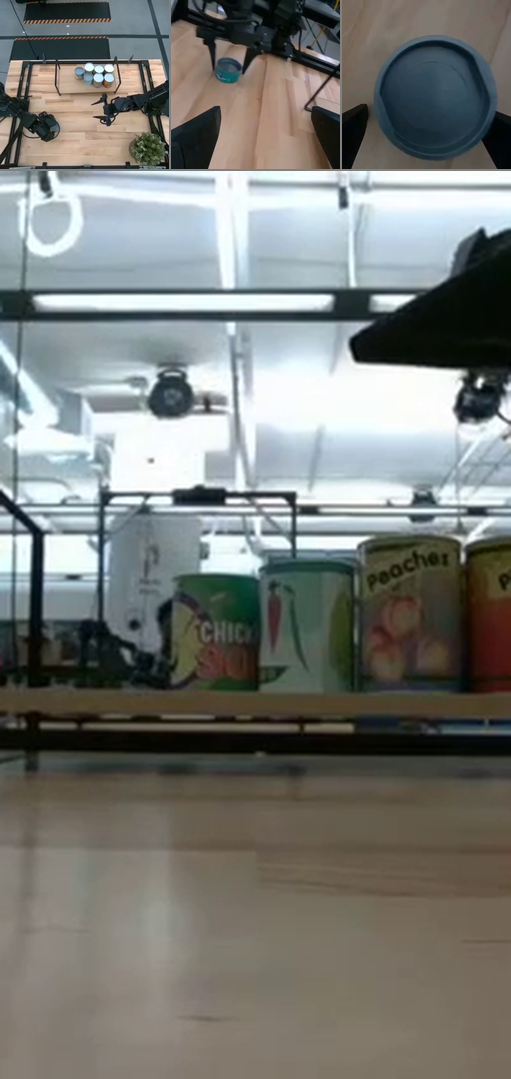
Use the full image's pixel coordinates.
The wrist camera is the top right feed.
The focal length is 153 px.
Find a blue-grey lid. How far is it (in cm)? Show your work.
Location: (435, 96)
Edges: (430, 160), (440, 35)
Span in pixels = √((440 - 430)² + (160 - 35)²) = 125 px
Real span ≈ 7.0 cm
Depth = focal length · real span / span in pixels = 153 · 7.0 / 125 = 8.6 cm
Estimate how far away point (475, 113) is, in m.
0.089
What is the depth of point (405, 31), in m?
0.123
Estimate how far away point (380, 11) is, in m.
0.121
